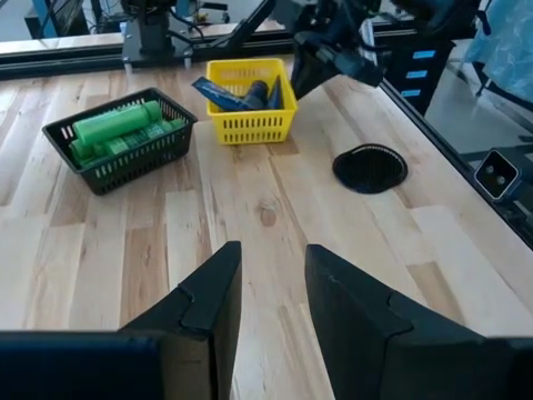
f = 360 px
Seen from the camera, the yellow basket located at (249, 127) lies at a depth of 46.0 centimeters.
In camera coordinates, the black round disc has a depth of 44.2 centimeters.
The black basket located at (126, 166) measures 15.2 centimeters across.
